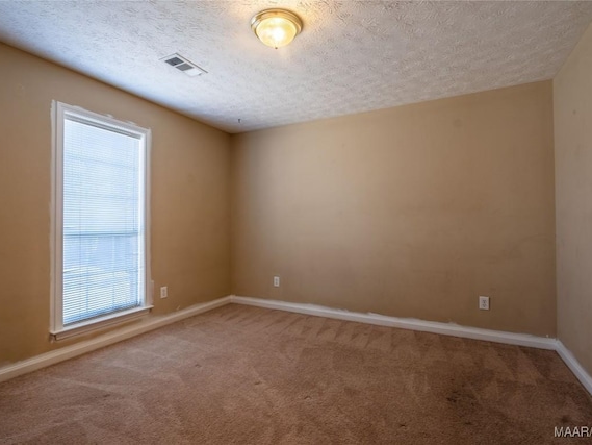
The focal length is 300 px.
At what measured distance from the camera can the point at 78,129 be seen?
2652mm

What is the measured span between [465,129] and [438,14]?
1522mm

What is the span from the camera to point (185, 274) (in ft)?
12.2

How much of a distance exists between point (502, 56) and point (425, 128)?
0.96 m

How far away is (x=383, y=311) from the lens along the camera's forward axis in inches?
138

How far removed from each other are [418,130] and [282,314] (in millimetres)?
2697

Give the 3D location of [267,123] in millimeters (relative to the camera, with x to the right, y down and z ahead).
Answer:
(-376, -1309, 4026)

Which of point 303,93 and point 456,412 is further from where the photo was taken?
point 303,93

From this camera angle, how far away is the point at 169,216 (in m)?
3.50

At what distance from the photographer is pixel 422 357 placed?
2.64m

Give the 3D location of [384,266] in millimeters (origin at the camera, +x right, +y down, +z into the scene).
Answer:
(1006, 498, 3511)

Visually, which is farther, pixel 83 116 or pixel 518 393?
pixel 83 116

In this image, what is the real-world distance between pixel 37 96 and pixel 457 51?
328 centimetres

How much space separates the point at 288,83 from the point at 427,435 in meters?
2.85

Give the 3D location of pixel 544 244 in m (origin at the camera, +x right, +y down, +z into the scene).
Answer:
(2.27, 0.20, 2.85)

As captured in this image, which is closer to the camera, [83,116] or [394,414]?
[394,414]

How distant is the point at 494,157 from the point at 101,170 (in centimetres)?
379

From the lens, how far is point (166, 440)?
5.30 feet

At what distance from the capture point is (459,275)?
10.4ft

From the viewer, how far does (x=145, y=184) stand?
321 cm

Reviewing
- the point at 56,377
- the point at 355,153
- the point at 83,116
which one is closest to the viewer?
the point at 56,377

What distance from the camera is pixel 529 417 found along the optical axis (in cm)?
186

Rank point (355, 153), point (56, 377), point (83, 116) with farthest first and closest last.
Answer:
point (355, 153), point (83, 116), point (56, 377)
